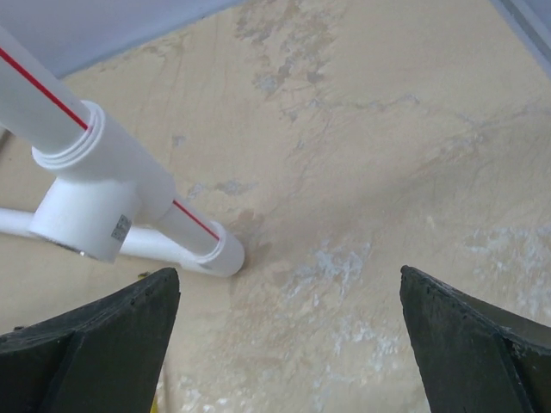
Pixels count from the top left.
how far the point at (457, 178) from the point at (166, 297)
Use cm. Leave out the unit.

24.3

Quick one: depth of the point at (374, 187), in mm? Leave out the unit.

304

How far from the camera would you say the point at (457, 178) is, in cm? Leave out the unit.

28.5

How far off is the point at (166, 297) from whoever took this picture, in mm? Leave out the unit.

132

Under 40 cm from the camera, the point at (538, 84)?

yes

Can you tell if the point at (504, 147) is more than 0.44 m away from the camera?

no

